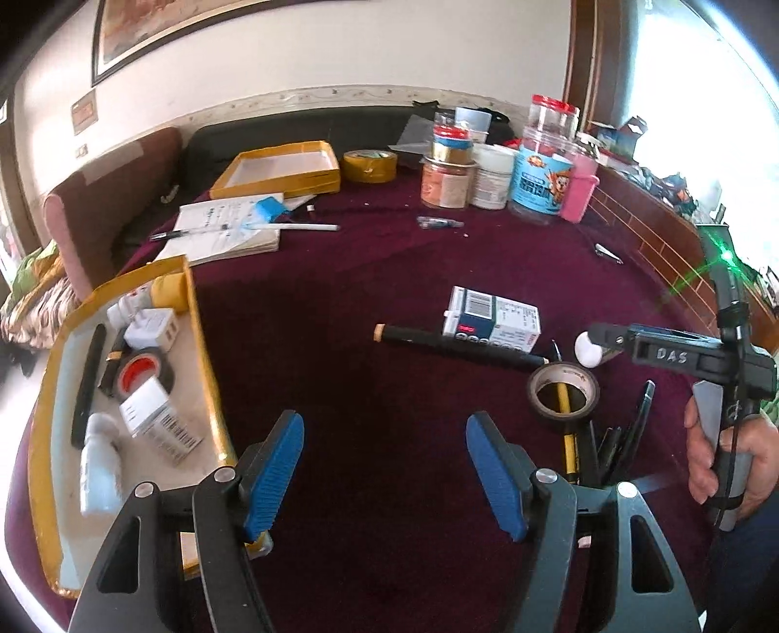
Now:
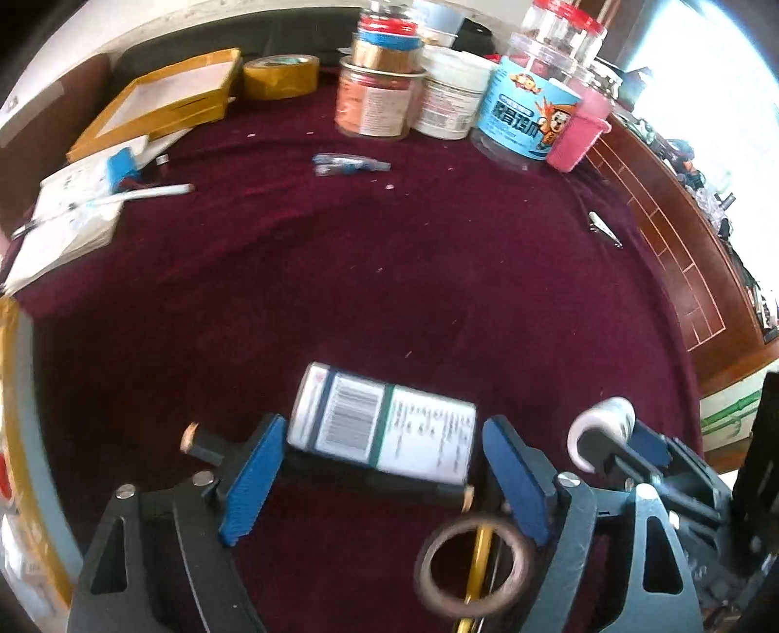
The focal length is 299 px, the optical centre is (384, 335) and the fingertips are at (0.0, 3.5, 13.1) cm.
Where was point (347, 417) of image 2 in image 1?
[477, 303]
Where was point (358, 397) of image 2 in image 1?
[480, 297]
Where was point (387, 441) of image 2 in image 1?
[498, 314]
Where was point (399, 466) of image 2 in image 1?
[505, 324]
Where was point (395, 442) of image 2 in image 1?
[502, 314]
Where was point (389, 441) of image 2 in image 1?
[499, 313]
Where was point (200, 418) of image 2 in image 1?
[382, 327]
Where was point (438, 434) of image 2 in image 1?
[521, 314]
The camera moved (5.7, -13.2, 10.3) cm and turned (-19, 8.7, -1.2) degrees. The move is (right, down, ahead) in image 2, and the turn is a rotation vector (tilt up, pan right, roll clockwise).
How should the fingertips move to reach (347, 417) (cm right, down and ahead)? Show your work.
Same point in image 1: (477, 303)
Lens distortion: small
With the camera's turn undone = (477, 303) rotated by (19, -8.7, 1.2) degrees = (437, 200)
Shift in y = 200 - 417 = -217 px
Pixels from centre = 200 - 335 = -135 px
Depth = (focal length * move down - pixels from centre * move ahead) / shift = (299 * (-13.2) - (-135) * 10.3) / (-217) = (-3946.8 - (-1390.5)) / (-217) = -2556.3 / (-217) = 11.8 cm
Right of the camera = (x - centre x) * depth / focal length = (347 - 384) * 11.8 / 299 = -1.5 cm
Down from the camera = (y - centre y) * depth / focal length = (417 - 335) * 11.8 / 299 = 3.2 cm
Offset = (right, down, depth) - fingertips = (-1.5, 3.2, 11.8) - (0.0, 3.5, 13.1) = (-1.5, -0.3, -1.3) cm
Would closing now pinch that exact spot? yes
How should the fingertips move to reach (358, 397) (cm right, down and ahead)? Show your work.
Same point in image 1: (480, 297)
Lens distortion: small
With the camera's turn undone = (480, 297) rotated by (19, -8.7, 1.2) degrees = (441, 193)
Shift in y = 193 - 397 = -204 px
Pixels from centre = 193 - 335 = -142 px
Depth = (focal length * move down - pixels from centre * move ahead) / shift = (299 * (-13.2) - (-142) * 10.3) / (-204) = (-3946.8 - (-1462.6)) / (-204) = -2484.2 / (-204) = 12.2 cm
Right of the camera = (x - centre x) * depth / focal length = (358 - 384) * 12.2 / 299 = -1.1 cm
Down from the camera = (y - centre y) * depth / focal length = (397 - 335) * 12.2 / 299 = 2.5 cm
Offset = (right, down, depth) - fingertips = (-1.1, 2.5, 12.2) - (0.0, 3.5, 13.1) = (-1.1, -1.0, -0.9) cm
Would closing now pinch that exact spot? maybe
